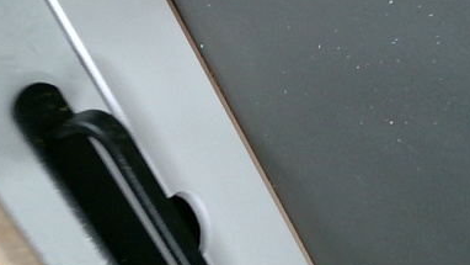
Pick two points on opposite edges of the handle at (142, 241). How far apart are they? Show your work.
Real span ≈ 3.6 cm
Endpoints: (114, 261), (179, 217)
Apparent span = √((179 - 114)² + (261 - 217)²) = 78 px
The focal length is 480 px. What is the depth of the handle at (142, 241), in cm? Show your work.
Distance = focal length · real span / apparent span = 480 · 3.6 / 78 = 22.2 cm
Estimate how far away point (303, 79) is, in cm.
33.6
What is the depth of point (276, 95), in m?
0.348
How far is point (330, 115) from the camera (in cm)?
34.0
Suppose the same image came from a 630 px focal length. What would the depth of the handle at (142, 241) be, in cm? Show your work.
Distance = focal length · real span / apparent span = 630 · 3.6 / 78 = 29.1 cm
